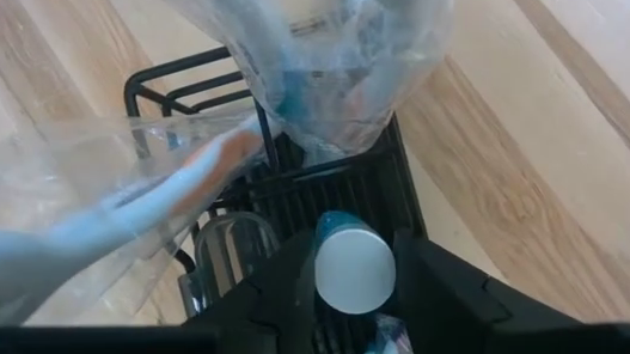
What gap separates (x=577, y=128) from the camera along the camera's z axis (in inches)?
7.70

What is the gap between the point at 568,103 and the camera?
0.644 ft

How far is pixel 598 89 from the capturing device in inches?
7.68

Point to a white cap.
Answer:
[355,267]

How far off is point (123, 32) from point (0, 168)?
0.104 meters

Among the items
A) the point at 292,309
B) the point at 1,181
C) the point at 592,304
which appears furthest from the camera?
the point at 1,181

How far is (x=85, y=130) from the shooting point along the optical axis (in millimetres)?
218

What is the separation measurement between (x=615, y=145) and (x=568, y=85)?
0.127 feet

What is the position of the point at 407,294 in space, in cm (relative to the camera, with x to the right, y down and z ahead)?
(2.2, 2.8, 9.2)

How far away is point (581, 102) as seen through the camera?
0.196 metres

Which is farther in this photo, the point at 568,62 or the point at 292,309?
the point at 568,62

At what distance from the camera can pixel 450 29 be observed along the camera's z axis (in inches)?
7.95

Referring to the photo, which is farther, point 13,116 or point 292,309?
point 13,116

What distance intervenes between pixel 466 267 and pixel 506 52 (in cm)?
16.2

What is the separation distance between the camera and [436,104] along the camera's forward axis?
202 millimetres

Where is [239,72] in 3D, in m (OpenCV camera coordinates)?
(-0.040, -0.056, 0.208)

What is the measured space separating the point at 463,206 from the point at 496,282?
0.136 m

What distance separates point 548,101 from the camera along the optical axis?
0.647 ft
